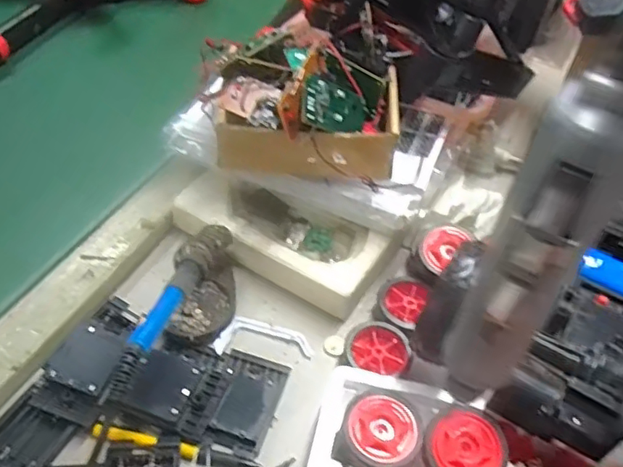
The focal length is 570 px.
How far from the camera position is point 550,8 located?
0.622 meters

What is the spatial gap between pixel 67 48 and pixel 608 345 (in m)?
0.722

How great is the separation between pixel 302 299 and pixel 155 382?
15.3 cm

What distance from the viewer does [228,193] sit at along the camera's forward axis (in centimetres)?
55.4

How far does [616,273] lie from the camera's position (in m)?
0.466

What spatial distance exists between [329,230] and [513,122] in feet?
1.086

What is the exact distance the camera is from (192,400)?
1.438ft

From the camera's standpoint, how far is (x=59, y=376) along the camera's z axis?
44.1 centimetres

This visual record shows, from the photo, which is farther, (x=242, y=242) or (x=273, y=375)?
(x=242, y=242)

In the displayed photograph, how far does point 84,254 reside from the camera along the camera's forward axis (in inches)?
20.58

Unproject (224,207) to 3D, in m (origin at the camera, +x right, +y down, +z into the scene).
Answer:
(-0.084, -0.026, 0.551)

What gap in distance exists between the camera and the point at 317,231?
1.843ft

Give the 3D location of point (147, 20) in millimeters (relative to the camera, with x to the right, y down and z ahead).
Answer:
(-237, -308, 823)

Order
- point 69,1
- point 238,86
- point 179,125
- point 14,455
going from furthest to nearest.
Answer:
point 69,1 > point 179,125 > point 238,86 > point 14,455

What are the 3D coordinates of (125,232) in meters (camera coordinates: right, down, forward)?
(-0.179, -0.001, 0.548)

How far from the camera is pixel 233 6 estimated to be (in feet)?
2.859

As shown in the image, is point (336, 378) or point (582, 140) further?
point (336, 378)

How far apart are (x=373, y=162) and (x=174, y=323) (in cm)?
22.4

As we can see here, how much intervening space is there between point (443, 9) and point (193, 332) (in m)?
0.408

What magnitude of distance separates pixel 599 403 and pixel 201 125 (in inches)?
16.47

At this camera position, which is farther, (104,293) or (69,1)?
(69,1)

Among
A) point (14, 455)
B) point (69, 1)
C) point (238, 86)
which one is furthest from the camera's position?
point (69, 1)

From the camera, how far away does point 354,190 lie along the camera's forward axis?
524 millimetres
